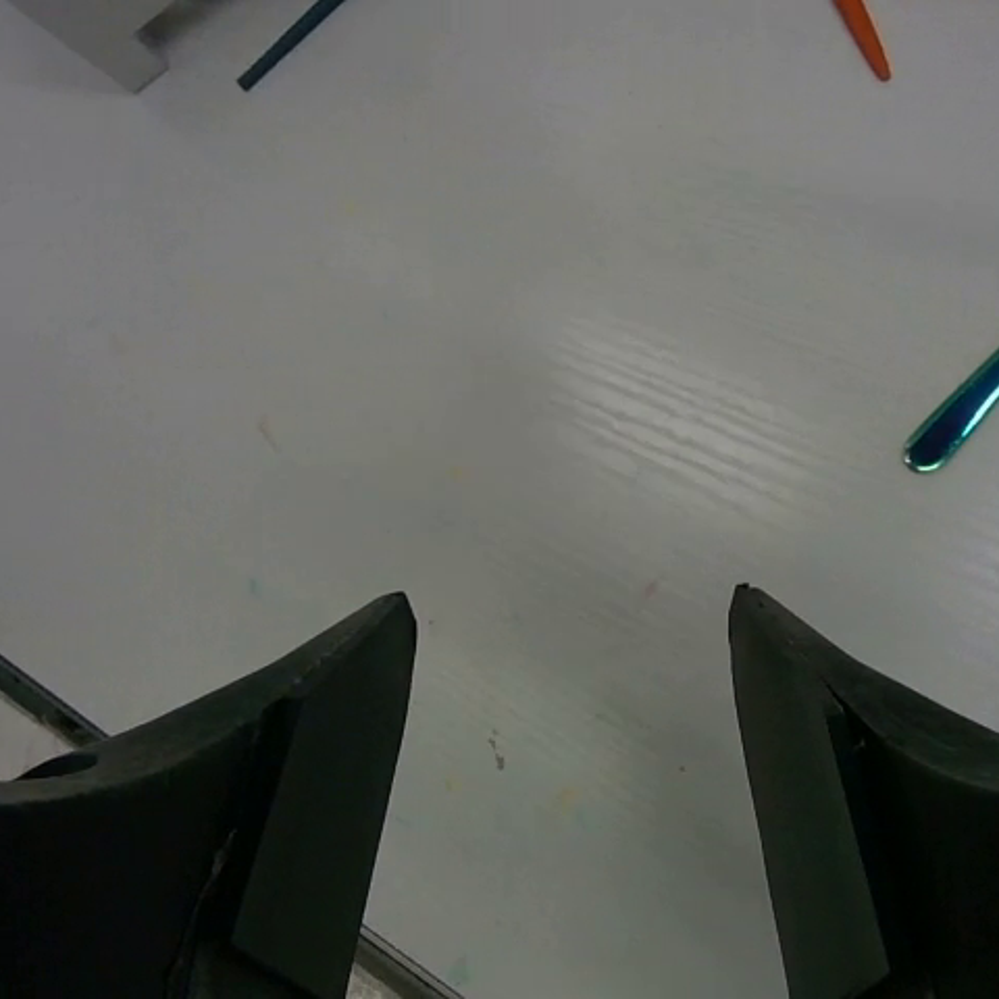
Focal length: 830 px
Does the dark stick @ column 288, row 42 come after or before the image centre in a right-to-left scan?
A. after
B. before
A
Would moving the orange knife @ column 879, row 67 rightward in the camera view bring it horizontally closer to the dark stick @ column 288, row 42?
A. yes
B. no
B
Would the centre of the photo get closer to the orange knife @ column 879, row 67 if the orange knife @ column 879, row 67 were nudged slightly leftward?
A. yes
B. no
A
